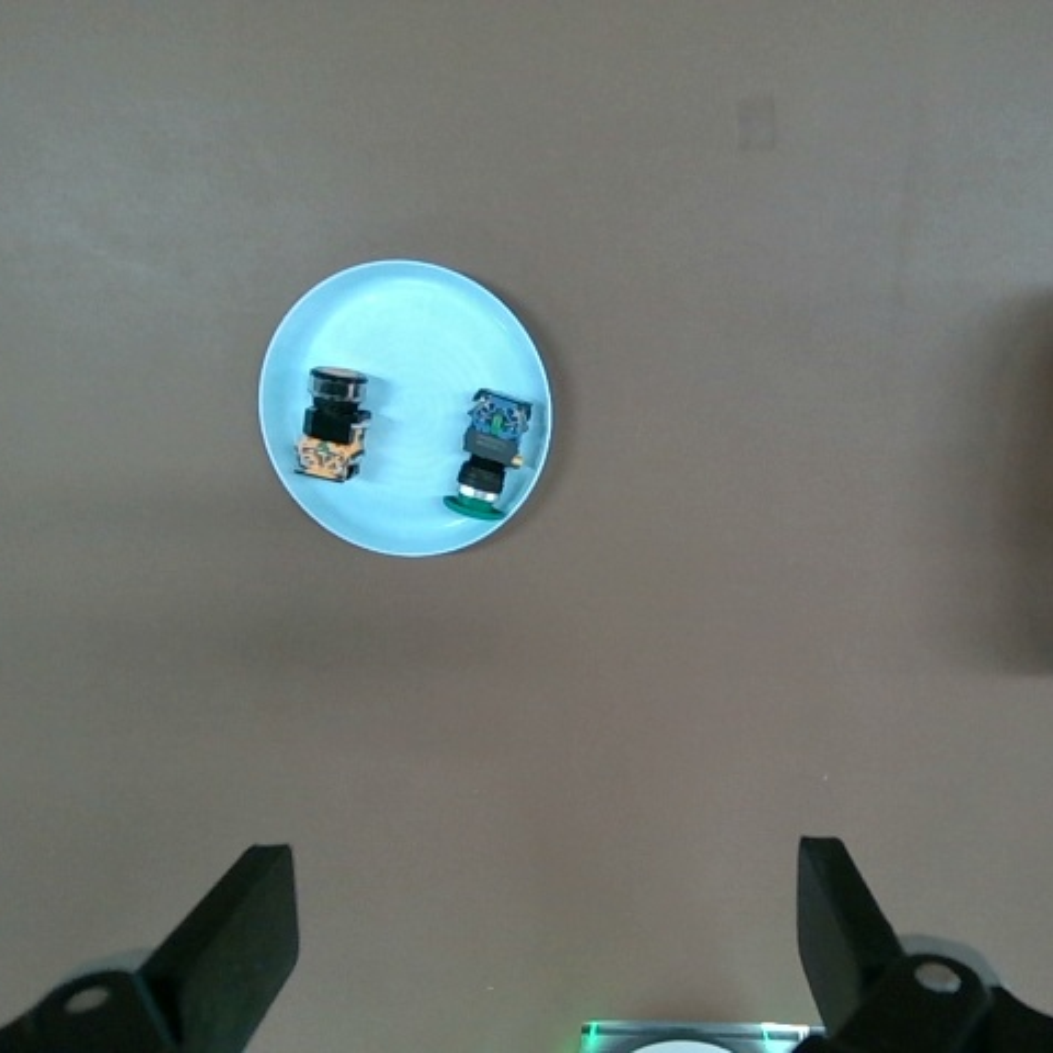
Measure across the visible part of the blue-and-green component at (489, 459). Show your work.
Actual size ≈ 7.8 cm
Edge pixels: (474, 517), (506, 396)
Size in the image = √((506 - 474)² + (517 - 396)²) = 125 px
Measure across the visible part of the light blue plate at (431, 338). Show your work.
Actual size ≈ 18.5 cm
Edge pixels: (404, 262), (404, 556)
Size in the image = 556 - 262 = 294 px
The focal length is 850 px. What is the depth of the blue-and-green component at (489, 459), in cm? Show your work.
Depth = focal length · actual size / size in the image = 850 · 7.8 / 125 = 53.0 cm
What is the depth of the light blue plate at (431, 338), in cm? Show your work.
Depth = focal length · actual size / size in the image = 850 · 18.5 / 294 = 53.5 cm
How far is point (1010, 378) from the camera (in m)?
0.536
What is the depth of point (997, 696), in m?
0.583
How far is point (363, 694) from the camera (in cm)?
59.8
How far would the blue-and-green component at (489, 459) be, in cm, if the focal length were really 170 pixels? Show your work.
Depth = focal length · actual size / size in the image = 170 · 7.8 / 125 = 10.6 cm
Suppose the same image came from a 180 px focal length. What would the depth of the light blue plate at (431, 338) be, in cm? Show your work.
Depth = focal length · actual size / size in the image = 180 · 18.5 / 294 = 11.3 cm
